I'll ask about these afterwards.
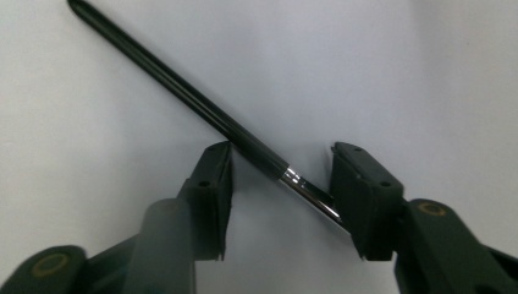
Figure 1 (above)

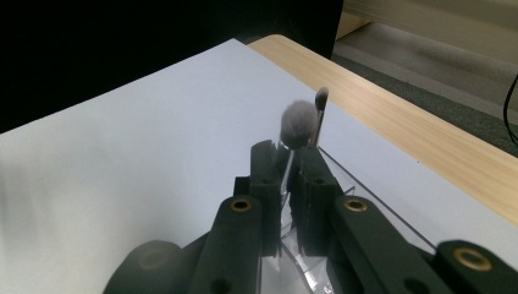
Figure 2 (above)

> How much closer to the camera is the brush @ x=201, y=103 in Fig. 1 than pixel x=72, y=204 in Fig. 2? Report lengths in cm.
19.1 cm.
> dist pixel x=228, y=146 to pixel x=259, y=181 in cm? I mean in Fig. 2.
Roughly 24.9 cm.
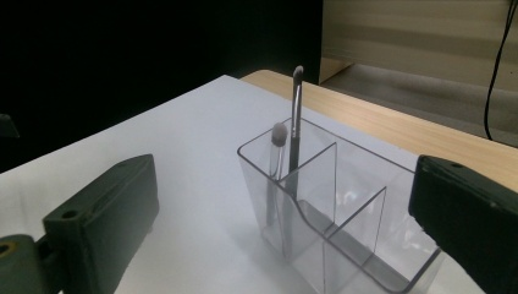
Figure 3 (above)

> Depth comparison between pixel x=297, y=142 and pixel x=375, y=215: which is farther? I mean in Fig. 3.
Pixel x=297, y=142.
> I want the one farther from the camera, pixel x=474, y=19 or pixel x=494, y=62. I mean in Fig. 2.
Pixel x=494, y=62.
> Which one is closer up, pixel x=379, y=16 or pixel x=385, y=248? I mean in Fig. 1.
Pixel x=385, y=248.
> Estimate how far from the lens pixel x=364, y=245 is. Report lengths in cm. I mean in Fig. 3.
Roughly 18.8 cm.
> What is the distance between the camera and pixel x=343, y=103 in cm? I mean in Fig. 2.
Roughly 38.6 cm.
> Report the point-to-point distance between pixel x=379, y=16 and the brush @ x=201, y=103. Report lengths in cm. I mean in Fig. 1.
Roughly 7.5 cm.
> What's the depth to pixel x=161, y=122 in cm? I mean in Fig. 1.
Roughly 10.7 cm.
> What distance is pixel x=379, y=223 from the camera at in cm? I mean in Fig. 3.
Roughly 18.6 cm.
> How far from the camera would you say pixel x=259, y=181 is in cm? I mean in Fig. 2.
Roughly 8.0 cm.
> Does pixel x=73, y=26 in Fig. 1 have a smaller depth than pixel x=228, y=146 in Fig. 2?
Yes.
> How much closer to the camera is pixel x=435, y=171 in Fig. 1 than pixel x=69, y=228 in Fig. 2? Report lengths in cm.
16.5 cm.
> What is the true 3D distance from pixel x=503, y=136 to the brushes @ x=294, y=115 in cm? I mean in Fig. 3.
Roughly 144.1 cm.
